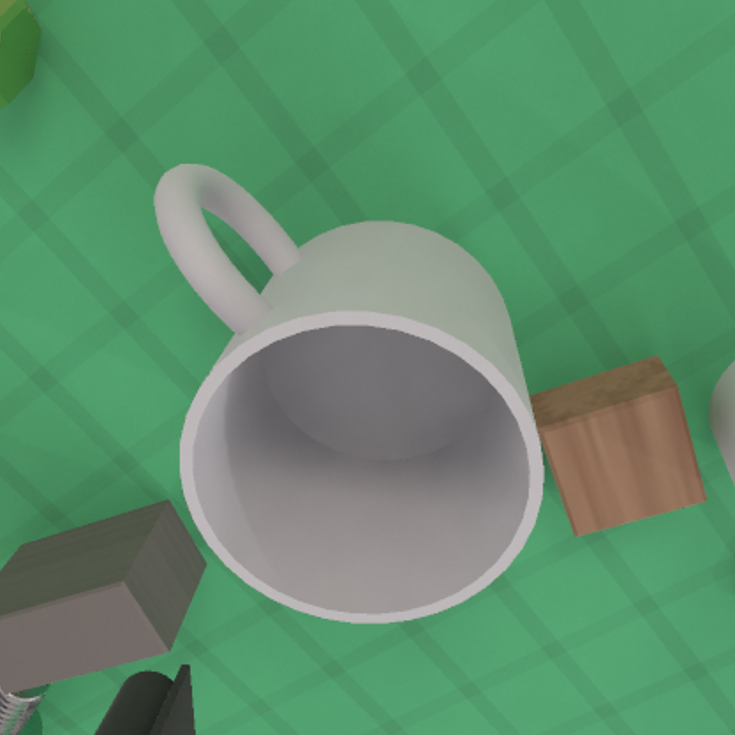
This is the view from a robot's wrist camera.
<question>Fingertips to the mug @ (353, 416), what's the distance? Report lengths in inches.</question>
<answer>6.2 in</answer>
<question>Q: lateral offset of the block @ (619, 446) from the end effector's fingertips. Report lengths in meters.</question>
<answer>0.059 m to the right</answer>
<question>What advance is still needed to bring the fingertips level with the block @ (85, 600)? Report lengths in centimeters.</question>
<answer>13.1 cm</answer>
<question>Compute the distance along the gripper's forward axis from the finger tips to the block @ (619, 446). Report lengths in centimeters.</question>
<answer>13.0 cm</answer>
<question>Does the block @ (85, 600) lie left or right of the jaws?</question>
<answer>left</answer>
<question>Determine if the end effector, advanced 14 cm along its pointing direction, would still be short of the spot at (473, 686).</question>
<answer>yes</answer>
